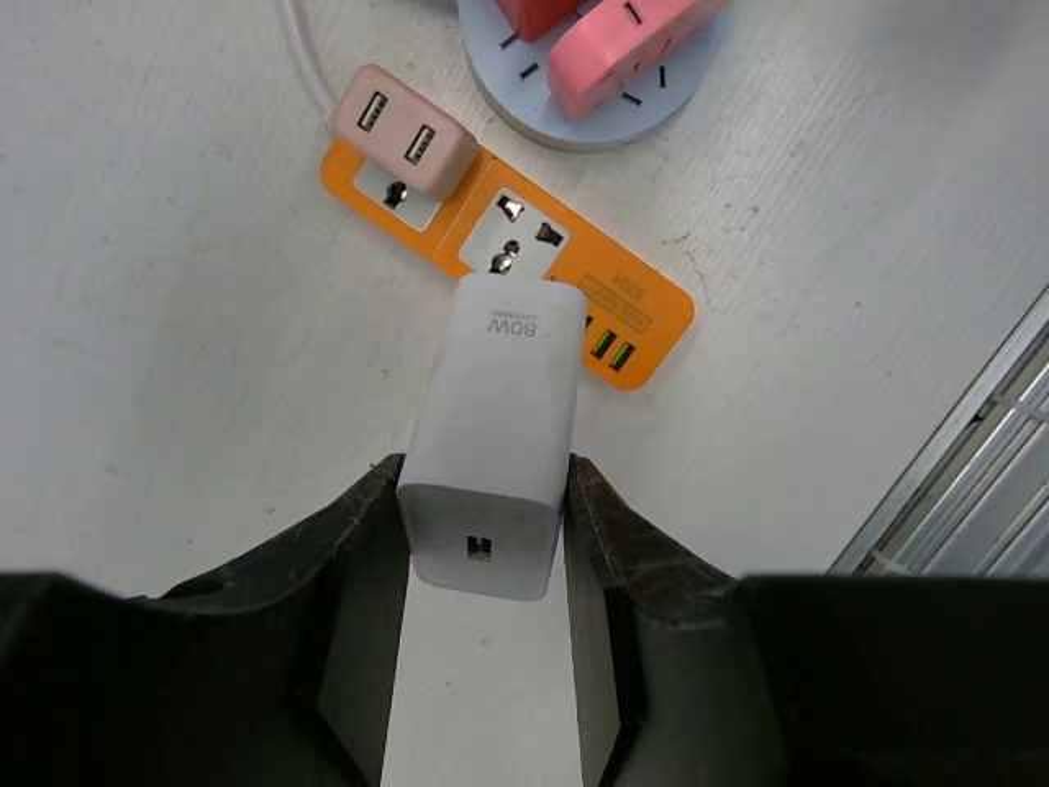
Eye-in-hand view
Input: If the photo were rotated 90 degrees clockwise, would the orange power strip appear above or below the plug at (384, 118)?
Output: Below
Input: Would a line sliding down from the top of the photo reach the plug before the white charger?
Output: Yes
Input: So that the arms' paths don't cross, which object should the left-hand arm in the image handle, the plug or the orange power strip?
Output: The plug
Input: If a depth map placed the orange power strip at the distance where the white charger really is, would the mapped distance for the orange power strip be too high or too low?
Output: Too low
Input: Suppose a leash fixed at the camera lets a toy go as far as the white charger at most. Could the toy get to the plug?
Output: No
